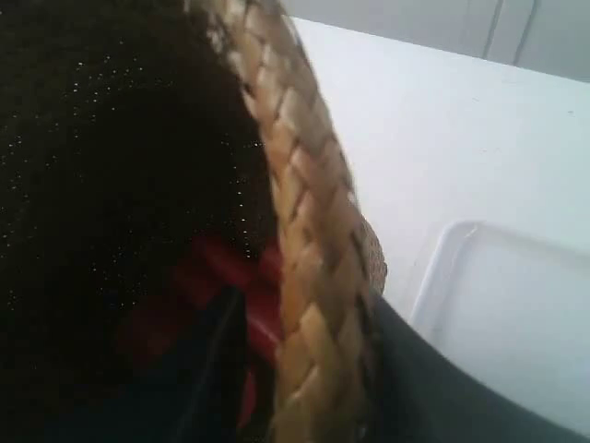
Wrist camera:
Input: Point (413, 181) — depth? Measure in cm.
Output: 45.8 cm
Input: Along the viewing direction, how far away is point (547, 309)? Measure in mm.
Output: 367 mm
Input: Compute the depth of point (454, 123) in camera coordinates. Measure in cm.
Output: 50.4 cm
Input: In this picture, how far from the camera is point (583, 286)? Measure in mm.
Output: 376 mm
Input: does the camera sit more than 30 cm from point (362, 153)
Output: Yep
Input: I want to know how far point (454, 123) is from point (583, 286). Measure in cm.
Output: 21.0 cm
